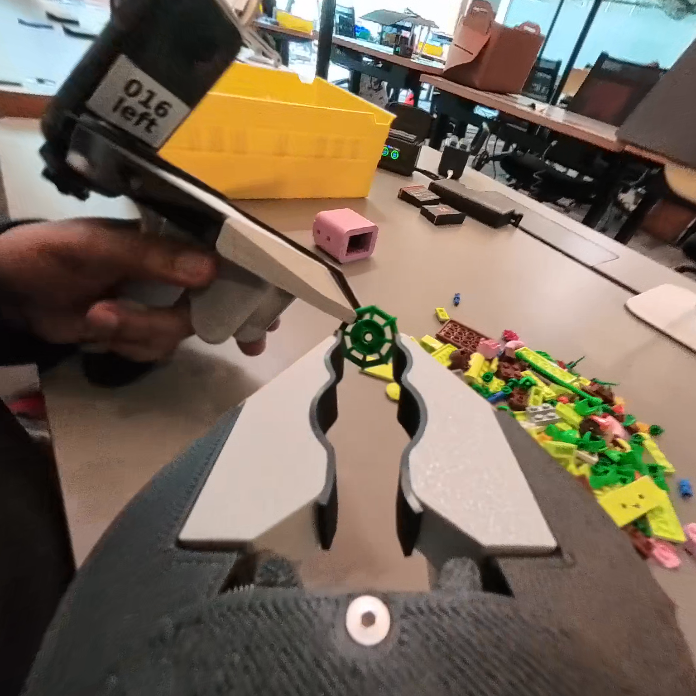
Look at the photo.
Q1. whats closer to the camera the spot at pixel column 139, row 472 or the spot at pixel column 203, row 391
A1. the spot at pixel column 139, row 472

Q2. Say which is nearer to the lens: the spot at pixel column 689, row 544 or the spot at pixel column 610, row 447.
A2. the spot at pixel column 689, row 544

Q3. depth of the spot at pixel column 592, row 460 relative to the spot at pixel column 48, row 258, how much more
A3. around 1.3 inches

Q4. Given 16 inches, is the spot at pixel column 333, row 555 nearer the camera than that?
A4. yes

